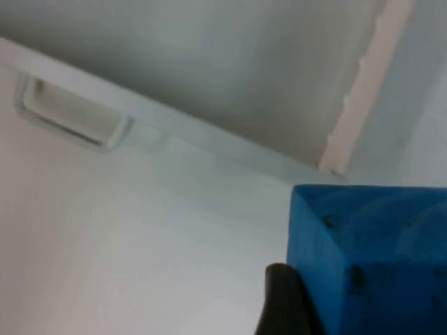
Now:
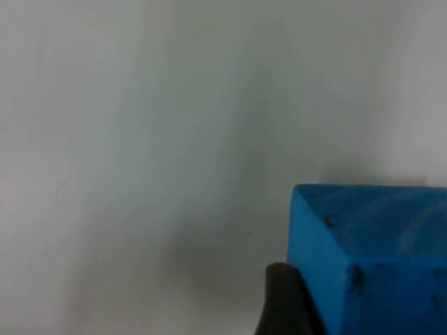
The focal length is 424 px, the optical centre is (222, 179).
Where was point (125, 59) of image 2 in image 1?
out of view
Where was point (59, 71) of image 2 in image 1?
out of view
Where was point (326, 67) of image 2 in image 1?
out of view
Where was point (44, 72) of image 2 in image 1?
out of view
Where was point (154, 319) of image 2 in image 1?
[109, 24]
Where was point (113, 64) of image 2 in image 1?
out of view
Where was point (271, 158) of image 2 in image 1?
out of view
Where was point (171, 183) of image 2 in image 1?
out of view
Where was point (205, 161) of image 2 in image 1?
out of view
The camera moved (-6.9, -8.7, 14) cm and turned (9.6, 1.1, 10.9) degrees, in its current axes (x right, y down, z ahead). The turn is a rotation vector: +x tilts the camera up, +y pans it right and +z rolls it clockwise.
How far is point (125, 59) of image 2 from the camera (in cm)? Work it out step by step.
Match in image 1: out of view, so can't triangulate
Estimated depth ~ 16.6 cm
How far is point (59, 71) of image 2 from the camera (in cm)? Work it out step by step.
Match in image 1: out of view, so can't triangulate
Estimated depth ~ 16.7 cm
